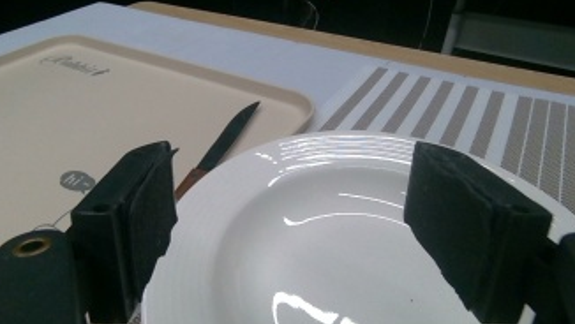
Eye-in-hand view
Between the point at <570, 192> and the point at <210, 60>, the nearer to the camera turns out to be the point at <570, 192>.
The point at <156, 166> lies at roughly 8.2 centimetres from the camera.
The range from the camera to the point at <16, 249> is 6.1 centimetres.
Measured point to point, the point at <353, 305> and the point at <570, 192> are 17.8 centimetres apart.
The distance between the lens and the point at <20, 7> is 74.5 centimetres.
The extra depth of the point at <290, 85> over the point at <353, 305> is 19.5 centimetres.
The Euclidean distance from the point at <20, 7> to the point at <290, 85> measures 70.3 centimetres.
